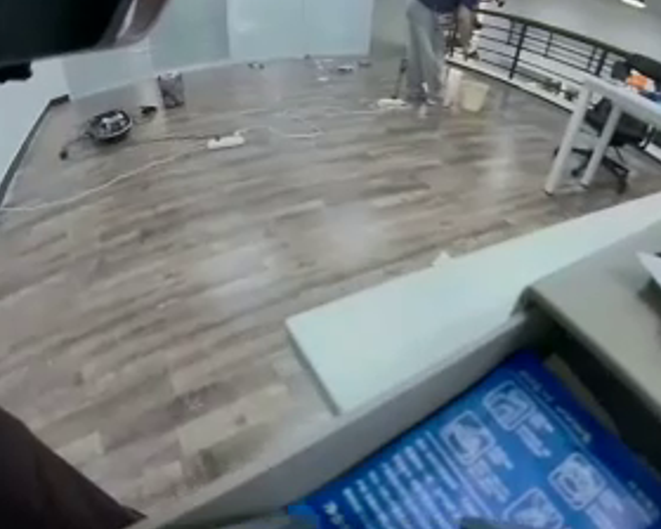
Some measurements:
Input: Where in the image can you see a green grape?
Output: Green grape not visible
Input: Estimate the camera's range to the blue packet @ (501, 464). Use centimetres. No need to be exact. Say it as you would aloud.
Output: Eleven centimetres
